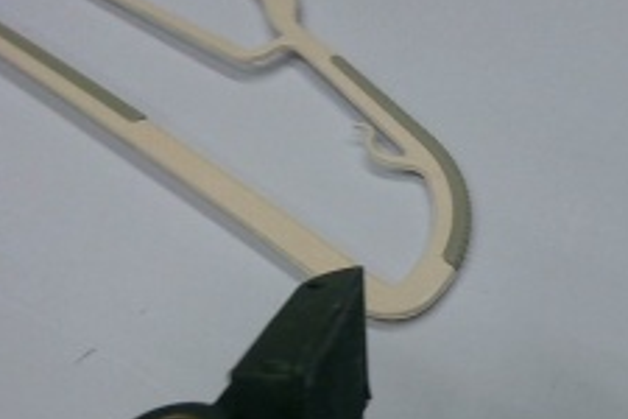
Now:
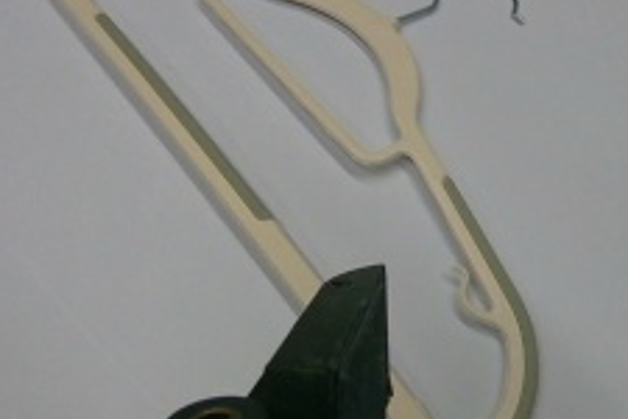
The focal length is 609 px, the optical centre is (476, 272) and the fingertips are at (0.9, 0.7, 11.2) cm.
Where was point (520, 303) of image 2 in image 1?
[433, 140]
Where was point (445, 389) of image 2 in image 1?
[367, 237]
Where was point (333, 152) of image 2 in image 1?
[213, 66]
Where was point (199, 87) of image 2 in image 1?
[59, 37]
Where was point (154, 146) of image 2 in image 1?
[10, 87]
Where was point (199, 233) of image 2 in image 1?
[65, 146]
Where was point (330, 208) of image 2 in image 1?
[213, 105]
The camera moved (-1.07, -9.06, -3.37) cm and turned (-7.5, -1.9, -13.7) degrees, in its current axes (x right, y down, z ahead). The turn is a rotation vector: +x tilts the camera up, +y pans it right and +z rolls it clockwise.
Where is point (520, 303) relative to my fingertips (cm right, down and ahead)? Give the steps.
Same point in image 1: (433, 140)
Lens distortion: small
Corrected for the turn = (433, 140) rotated by (7.5, 1.9, 13.7) degrees = (495, 50)
Shift in y = 50 - 303 = -253 px
Pixels from centre = 50 - 272 = -222 px
Depth = (focal length * move down - pixels from centre * move ahead) / shift = (609 * (-9.06) - (-222) * (-3.37)) / (-253) = (-5517.54 - 748.14) / (-253) = -6265.68 / (-253) = 24.8 cm
Right of the camera = (x - centre x) * depth / focal length = (520 - 476) * 24.8 / 609 = 1.8 cm
Down from the camera = (y - centre y) * depth / focal length = (303 - 272) * 24.8 / 609 = 1.3 cm
Offset = (right, down, depth) - fingertips = (1.8, 1.3, 24.8) - (0.9, 0.7, 11.2) = (0.9, 0.6, 13.6) cm
Would the fingertips close on that exact spot? no
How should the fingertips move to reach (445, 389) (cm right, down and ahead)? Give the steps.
Same point in image 1: (367, 237)
Lens distortion: small
Corrected for the turn = (367, 237) rotated by (7.5, 1.9, 13.7) degrees = (407, 134)
Shift in y = 134 - 389 = -255 px
Pixels from centre = 134 - 272 = -138 px
Depth = (focal length * move down - pixels from centre * move ahead) / shift = (609 * (-9.06) - (-138) * (-3.37)) / (-255) = (-5517.54 - 465.06) / (-255) = -5982.6 / (-255) = 23.5 cm
Right of the camera = (x - centre x) * depth / focal length = (445 - 476) * 23.5 / 609 = -1.2 cm
Down from the camera = (y - centre y) * depth / focal length = (389 - 272) * 23.5 / 609 = 4.5 cm
Offset = (right, down, depth) - fingertips = (-1.2, 4.5, 23.5) - (0.9, 0.7, 11.2) = (-2.1, 3.8, 12.3) cm
Would the fingertips close on that exact spot? no
